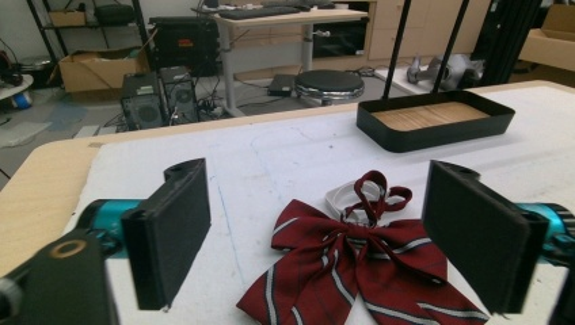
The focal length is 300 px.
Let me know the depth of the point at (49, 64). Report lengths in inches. Roughly 93.6 inches.
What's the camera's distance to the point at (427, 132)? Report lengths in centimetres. The depth is 35.5 centimetres.
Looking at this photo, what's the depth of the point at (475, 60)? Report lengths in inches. The camera is 125.4 inches from the point at (475, 60).
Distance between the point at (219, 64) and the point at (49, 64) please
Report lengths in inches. Best guess: 53.2 inches.
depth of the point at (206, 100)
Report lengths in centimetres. It's roughly 210.6 centimetres from the lens.
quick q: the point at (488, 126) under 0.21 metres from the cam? Nope
